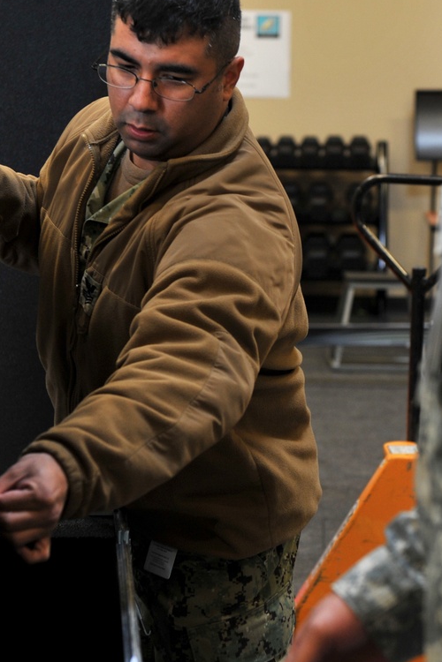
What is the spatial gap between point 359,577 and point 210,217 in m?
0.75

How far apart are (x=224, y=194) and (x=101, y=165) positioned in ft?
1.09

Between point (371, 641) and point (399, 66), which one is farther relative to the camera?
point (399, 66)

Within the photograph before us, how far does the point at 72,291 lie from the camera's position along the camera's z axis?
192 centimetres

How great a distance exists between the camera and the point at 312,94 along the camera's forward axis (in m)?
9.35

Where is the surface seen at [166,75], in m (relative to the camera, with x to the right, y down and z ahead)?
(-0.07, -0.35, 1.75)

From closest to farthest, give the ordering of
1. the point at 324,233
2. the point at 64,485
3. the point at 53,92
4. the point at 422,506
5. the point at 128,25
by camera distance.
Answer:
the point at 422,506
the point at 64,485
the point at 128,25
the point at 53,92
the point at 324,233

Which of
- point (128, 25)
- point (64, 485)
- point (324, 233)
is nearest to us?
point (64, 485)

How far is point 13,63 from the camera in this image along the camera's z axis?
2.82m

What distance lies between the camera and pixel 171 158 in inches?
71.0

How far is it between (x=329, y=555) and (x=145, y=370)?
5.59 feet

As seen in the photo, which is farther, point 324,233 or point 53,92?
point 324,233

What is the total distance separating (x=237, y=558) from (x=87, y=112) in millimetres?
849

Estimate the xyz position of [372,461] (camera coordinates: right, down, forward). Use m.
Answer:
(0.63, 0.55, 5.29)

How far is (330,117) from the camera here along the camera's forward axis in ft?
30.8

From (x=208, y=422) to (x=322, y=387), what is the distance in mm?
5535

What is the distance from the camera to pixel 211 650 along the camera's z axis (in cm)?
184

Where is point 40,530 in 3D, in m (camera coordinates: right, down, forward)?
(-0.18, 0.19, 1.25)

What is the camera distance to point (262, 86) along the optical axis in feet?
30.6

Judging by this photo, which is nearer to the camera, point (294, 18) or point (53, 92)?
point (53, 92)

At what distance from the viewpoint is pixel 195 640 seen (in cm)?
184

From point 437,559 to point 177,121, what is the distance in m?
1.04

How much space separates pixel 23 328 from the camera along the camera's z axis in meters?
2.86
